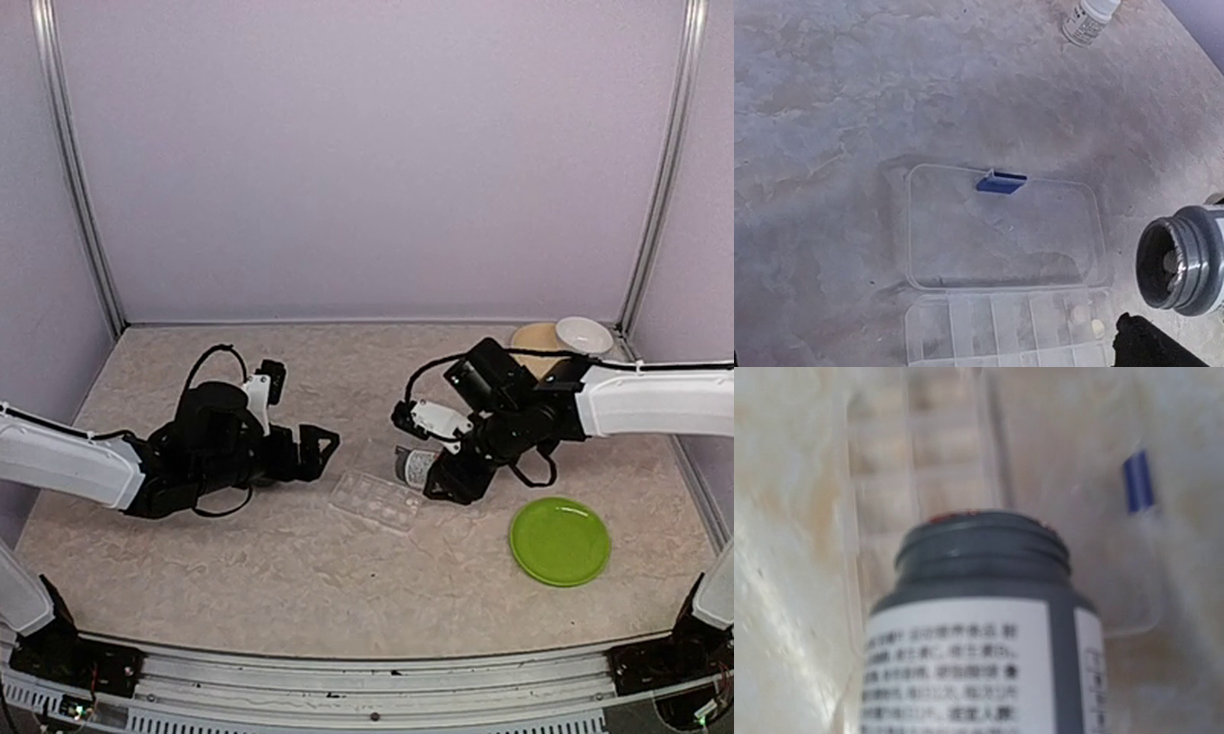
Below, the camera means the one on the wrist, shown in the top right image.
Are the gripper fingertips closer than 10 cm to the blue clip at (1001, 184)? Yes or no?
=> no
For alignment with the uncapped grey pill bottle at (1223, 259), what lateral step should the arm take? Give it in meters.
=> right by 0.123 m
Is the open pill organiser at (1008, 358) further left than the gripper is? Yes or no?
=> no
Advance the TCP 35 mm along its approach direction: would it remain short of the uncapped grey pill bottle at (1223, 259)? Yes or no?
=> yes
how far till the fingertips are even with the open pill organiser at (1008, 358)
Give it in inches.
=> 2.9 in
